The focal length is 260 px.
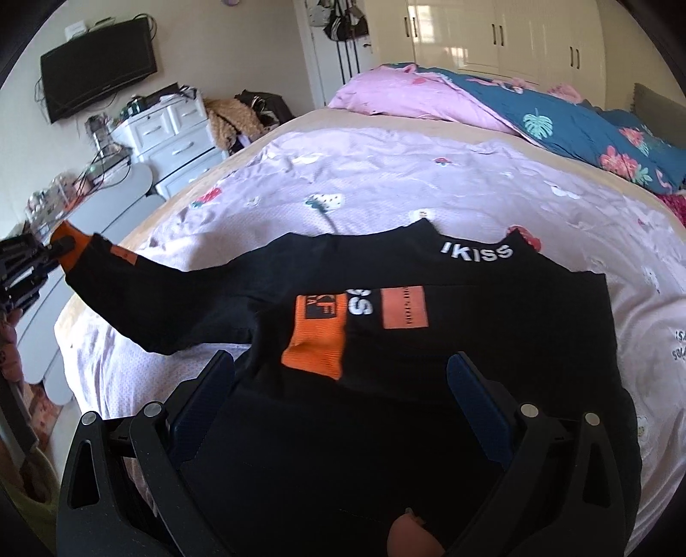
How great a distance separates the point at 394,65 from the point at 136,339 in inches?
60.45

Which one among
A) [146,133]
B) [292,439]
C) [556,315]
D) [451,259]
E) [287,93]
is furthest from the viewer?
[287,93]

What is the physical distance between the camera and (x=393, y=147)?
54.2 cm

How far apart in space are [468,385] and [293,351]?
0.16 metres

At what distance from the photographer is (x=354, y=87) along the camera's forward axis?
0.96 m

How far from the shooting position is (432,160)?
1.592 feet

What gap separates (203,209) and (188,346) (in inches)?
13.18

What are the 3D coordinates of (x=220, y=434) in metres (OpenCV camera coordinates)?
(-0.095, 0.120, 0.166)

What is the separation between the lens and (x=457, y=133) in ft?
2.36

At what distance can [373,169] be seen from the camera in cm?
48.4

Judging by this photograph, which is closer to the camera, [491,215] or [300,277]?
[300,277]

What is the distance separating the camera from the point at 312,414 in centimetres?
18.2

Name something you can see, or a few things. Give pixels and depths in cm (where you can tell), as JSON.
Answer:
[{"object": "black sweatshirt", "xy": [472, 343], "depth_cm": 20.7}, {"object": "lilac printed sheet", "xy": [386, 180], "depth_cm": 44.5}, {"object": "wall television", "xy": [99, 64]}]

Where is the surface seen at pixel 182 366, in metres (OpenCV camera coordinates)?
(-0.164, 0.088, 0.227)

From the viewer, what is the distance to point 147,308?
8.62 inches

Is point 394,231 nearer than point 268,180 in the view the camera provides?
Yes

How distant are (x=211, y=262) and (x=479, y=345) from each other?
1.142ft

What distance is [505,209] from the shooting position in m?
0.35
